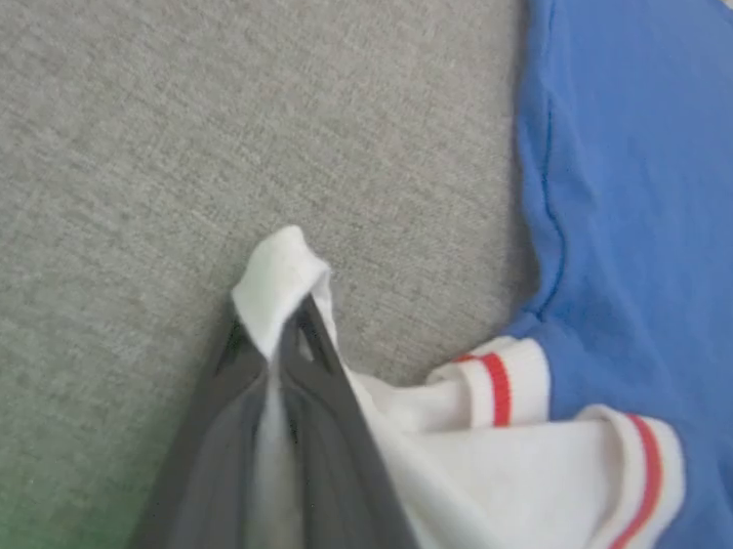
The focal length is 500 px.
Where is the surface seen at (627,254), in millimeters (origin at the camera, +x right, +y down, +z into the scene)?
(68, -6, 150)

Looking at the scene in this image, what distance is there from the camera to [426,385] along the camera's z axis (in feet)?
0.35

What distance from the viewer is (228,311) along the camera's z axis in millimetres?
86

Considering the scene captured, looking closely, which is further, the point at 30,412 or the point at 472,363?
the point at 472,363

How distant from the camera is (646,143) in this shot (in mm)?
172

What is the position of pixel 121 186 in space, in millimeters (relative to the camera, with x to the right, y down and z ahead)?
(-43, -16, 81)

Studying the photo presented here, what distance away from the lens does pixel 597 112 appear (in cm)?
16.2

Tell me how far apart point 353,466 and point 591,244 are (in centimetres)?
9.2

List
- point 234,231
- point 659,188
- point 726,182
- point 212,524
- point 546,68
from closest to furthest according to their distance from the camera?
point 212,524
point 234,231
point 546,68
point 659,188
point 726,182

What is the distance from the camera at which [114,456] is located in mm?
74

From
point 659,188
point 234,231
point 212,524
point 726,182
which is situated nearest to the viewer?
point 212,524

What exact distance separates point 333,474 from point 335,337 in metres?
0.03

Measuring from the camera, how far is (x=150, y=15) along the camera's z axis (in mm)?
91

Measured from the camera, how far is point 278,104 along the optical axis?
102mm

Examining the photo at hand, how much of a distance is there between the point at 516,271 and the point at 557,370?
24mm

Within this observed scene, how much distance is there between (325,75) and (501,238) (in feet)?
0.18

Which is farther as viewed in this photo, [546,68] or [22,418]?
[546,68]

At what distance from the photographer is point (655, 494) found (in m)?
0.12

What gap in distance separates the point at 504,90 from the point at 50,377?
0.13 meters

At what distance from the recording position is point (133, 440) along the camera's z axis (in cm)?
7.6

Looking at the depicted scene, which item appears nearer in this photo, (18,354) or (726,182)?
(18,354)

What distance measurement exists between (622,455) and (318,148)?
92 mm

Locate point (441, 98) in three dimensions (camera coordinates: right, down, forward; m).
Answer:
(0.018, -0.043, 0.128)
